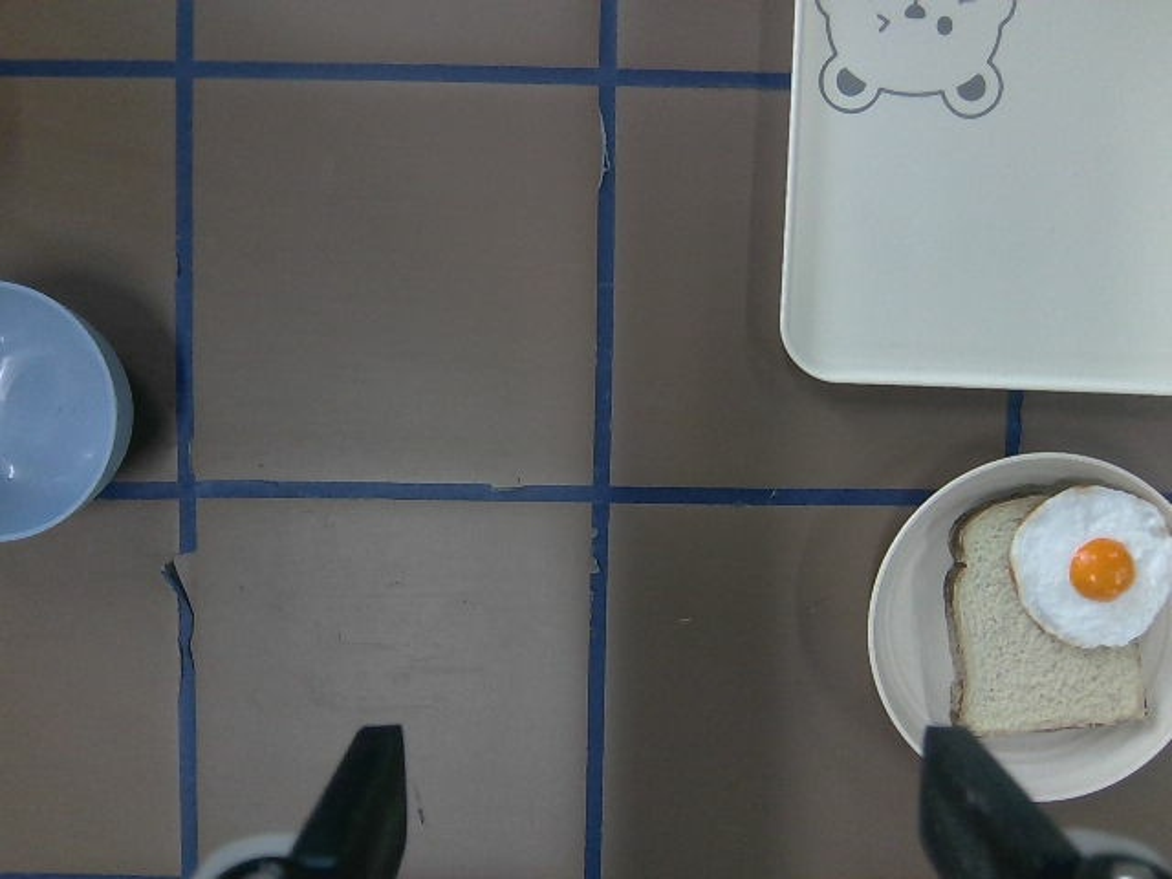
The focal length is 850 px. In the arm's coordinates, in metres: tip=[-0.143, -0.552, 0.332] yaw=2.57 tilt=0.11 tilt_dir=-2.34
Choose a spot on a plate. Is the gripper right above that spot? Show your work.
Plate: pixel (1064, 764)
Spot straight below the gripper: (606, 537)
Offset right in the image ≈ 0.262 m
Offset up in the image ≈ -0.136 m
Image right, in the arm's axes = (cos(yaw), sin(yaw)) = (cos(2.57), sin(2.57)) = (-0.841, 0.541)
Image up, in the arm's axes = (-sin(yaw), cos(yaw)) = (-0.541, -0.841)
Move = offset right × image right + offset up × image up = 0.262 × (-0.841, 0.541) + (-0.136) × (-0.541, -0.841) = (-0.147, 0.256) m
Goal = tip + move = (-0.143, -0.552) + (-0.147, 0.256) = (-0.290, -0.296) m
Distance to move = √((-0.147)² + 0.256²) = 0.295 m
Lined up (within 0.02 m)? 0.295 ≥ 0.02, so no
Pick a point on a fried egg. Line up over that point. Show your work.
Fried egg: pixel (1092, 550)
Spot straight below the gripper: (606, 537)
Offset right in the image ≈ 0.268 m
Offset up in the image ≈ -0.011 m
Image right, in the arm's axes = (cos(yaw), sin(yaw)) = (cos(2.57), sin(2.57)) = (-0.841, 0.541)
Image up, in the arm's axes = (-sin(yaw), cos(yaw)) = (-0.541, -0.841)
Move = offset right × image right + offset up × image up = 0.268 × (-0.841, 0.541) + (-0.011) × (-0.541, -0.841) = (-0.219, 0.154) m
Goal = tip + move = (-0.143, -0.552) + (-0.219, 0.154) = (-0.362, -0.398) m
Distance to move = √((-0.219)² + 0.154²) = 0.268 m
Lined up before moving (within 0.02 m)? 0.268 ≥ 0.02, so no
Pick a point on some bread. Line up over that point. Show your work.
Bread: pixel (1022, 682)
Spot straight below the gripper: (606, 537)
Offset right in the image ≈ 0.234 m
Offset up in the image ≈ -0.085 m
Image right, in the arm's axes = (cos(yaw), sin(yaw)) = (cos(2.57), sin(2.57)) = (-0.841, 0.541)
Image up, in the arm's axes = (-sin(yaw), cos(yaw)) = (-0.541, -0.841)
Move = offset right × image right + offset up × image up = 0.234 × (-0.841, 0.541) + (-0.085) × (-0.541, -0.841) = (-0.151, 0.198) m
Goal = tip + move = (-0.143, -0.552) + (-0.151, 0.198) = (-0.294, -0.354) m
Distance to move = √((-0.151)² + 0.198²) = 0.249 m
Lined up before moving (within 0.02 m)? 0.249 ≥ 0.02, so no
